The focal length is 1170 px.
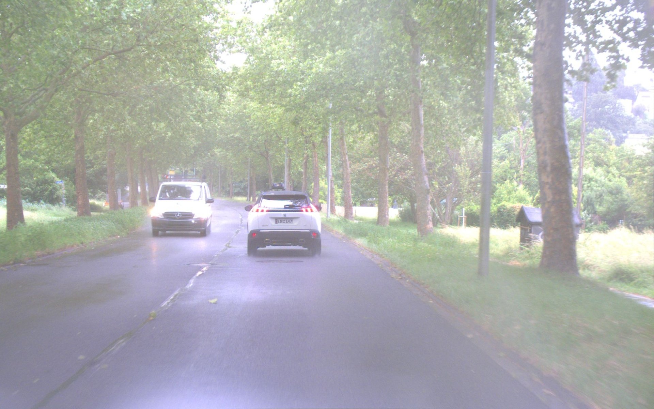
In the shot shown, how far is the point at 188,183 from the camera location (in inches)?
1647

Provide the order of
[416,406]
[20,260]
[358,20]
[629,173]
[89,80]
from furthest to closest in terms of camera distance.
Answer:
[89,80]
[358,20]
[20,260]
[416,406]
[629,173]

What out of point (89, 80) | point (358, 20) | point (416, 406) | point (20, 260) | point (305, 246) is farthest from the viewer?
point (89, 80)

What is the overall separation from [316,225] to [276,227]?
94 centimetres

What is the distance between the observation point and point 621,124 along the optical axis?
7905mm

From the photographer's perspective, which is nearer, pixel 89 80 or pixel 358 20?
pixel 358 20

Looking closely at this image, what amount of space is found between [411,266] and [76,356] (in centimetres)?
1238

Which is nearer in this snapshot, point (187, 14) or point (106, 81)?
point (187, 14)

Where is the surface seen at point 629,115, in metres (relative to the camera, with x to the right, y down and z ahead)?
(2.04, -0.57, 7.82)

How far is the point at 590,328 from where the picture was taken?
1224cm

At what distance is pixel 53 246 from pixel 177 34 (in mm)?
13094

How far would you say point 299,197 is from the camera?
27.1 metres

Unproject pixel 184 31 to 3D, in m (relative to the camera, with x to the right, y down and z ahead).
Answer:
(-4.74, -5.68, 39.49)

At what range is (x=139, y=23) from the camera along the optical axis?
135 feet

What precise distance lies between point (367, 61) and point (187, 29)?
20.5ft

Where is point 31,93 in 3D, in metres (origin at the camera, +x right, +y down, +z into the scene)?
(-9.58, -3.47, 38.08)

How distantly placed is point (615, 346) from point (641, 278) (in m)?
25.3

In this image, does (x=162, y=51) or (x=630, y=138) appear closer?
(x=630, y=138)

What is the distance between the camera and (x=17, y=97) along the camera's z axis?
4066cm

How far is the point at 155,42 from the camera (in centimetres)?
3925

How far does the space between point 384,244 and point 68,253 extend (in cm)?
815

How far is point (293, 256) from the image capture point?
27268 millimetres

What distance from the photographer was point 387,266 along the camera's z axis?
24.2 m
